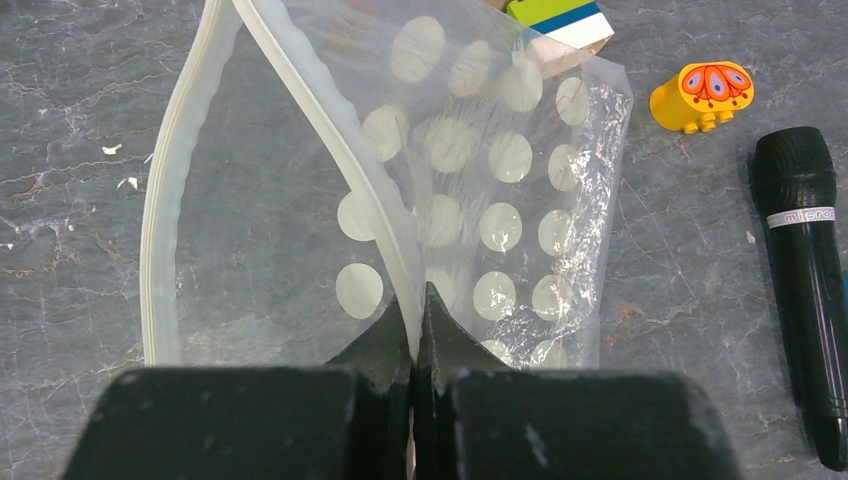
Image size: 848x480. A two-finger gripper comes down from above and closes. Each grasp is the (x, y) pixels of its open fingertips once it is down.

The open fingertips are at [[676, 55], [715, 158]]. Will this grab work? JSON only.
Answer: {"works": true}

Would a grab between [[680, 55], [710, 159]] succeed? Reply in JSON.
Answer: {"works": true}

